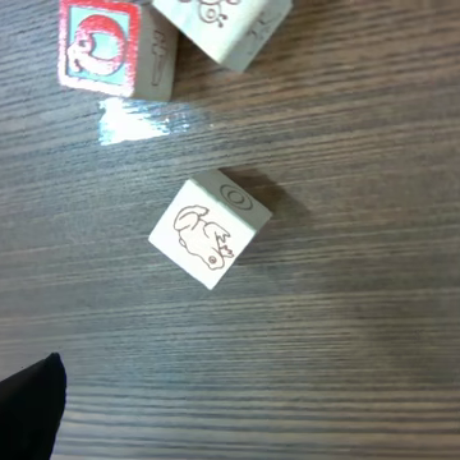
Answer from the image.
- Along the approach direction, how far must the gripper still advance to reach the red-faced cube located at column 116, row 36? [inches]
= 3.0
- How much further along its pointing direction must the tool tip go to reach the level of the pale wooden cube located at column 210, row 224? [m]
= 0.060
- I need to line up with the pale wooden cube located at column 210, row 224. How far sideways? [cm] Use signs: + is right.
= -1.9
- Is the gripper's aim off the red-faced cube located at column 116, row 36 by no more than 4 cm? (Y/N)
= N
